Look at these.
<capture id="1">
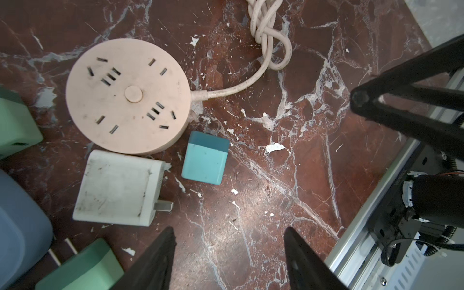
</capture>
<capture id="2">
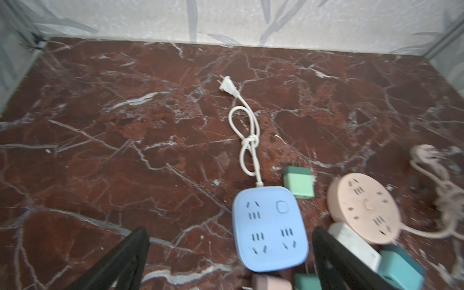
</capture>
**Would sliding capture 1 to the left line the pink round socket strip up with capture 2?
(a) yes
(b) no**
b

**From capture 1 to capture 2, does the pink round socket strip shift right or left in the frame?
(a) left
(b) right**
b

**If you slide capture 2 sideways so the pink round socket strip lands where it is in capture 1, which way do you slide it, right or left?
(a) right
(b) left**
b

